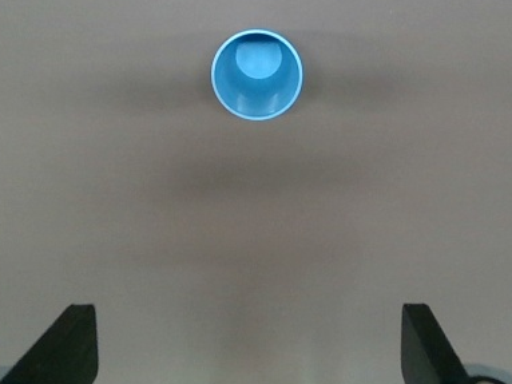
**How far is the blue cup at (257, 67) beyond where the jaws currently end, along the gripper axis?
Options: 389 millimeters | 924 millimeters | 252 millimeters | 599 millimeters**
389 millimeters

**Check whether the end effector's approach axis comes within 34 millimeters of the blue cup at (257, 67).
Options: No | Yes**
No

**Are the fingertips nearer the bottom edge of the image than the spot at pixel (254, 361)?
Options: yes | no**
no

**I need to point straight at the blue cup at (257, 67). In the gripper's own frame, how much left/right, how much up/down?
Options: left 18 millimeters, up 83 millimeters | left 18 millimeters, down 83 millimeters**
left 18 millimeters, up 83 millimeters

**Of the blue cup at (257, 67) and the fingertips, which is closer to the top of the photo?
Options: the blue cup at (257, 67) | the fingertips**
the blue cup at (257, 67)

